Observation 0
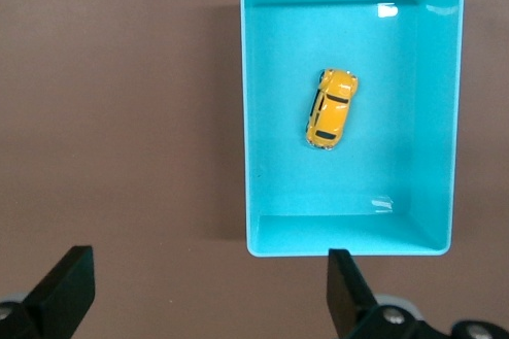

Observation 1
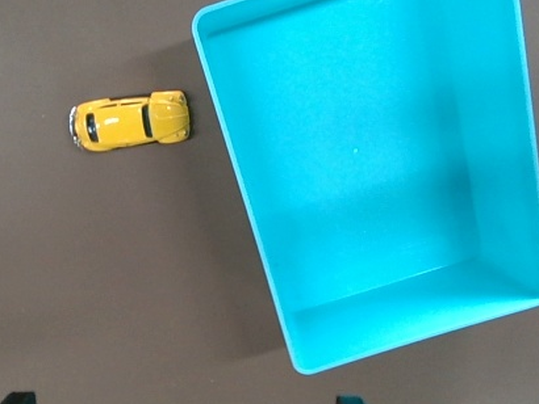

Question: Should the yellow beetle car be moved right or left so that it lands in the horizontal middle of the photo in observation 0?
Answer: left

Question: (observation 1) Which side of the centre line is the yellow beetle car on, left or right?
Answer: left

